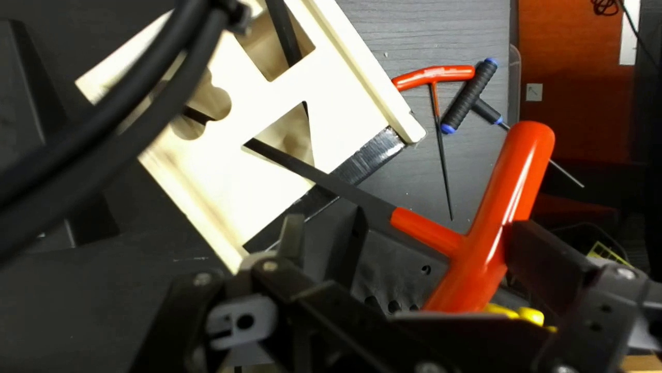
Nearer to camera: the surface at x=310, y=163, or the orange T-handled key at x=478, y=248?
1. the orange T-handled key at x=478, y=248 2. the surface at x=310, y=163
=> 1.
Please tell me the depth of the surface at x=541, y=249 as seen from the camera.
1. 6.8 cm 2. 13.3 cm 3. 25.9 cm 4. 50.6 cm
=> 2.
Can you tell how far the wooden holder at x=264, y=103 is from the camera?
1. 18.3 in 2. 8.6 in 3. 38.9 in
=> 2.
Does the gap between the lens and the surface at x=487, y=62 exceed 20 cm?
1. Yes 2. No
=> 1.
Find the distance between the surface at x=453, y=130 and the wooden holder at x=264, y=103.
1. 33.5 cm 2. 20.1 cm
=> 2.
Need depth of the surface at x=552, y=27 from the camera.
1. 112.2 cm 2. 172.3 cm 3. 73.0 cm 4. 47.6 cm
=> 1.
